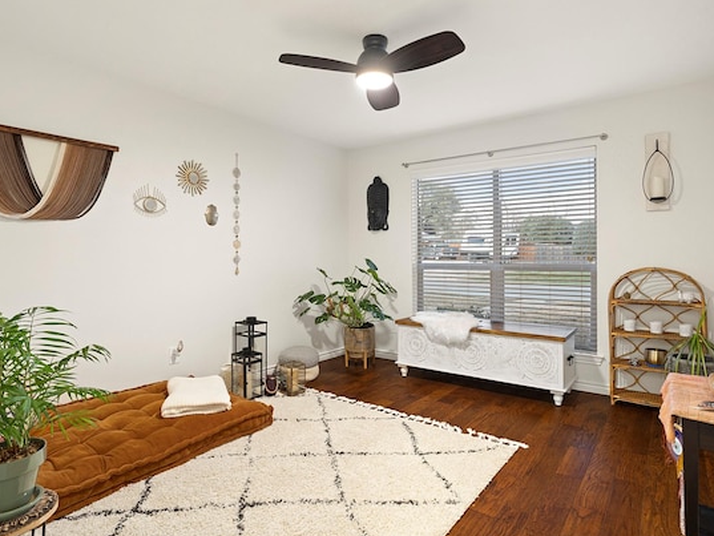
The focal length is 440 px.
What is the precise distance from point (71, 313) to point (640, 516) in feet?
11.7

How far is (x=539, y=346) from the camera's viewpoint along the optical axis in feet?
12.0

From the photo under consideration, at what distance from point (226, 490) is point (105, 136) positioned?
2612 millimetres

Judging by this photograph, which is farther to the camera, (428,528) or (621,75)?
(621,75)

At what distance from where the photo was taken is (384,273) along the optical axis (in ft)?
17.2

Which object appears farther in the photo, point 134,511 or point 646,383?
point 646,383

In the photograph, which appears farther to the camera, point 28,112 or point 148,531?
point 28,112

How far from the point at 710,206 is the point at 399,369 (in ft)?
10.0

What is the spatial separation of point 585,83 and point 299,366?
334 cm

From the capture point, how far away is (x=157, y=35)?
264 cm

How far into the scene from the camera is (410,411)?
3460mm

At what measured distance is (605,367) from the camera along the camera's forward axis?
3870 millimetres

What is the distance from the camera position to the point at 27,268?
9.41ft

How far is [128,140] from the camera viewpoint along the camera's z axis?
11.1ft

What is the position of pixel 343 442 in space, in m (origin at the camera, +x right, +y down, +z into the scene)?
(-0.09, 1.13, 2.88)

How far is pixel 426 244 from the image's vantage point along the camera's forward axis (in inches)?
198

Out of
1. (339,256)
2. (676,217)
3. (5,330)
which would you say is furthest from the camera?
(339,256)

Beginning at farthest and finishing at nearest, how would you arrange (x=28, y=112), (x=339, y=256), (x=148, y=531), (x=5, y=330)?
(x=339, y=256) → (x=28, y=112) → (x=148, y=531) → (x=5, y=330)

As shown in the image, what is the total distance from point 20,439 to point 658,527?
253cm

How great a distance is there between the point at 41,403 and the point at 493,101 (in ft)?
12.1

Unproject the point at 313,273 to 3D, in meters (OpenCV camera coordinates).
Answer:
(-0.50, 0.06, 5.04)

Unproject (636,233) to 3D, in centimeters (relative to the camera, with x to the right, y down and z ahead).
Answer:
(232, -29, 367)

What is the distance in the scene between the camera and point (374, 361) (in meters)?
5.12
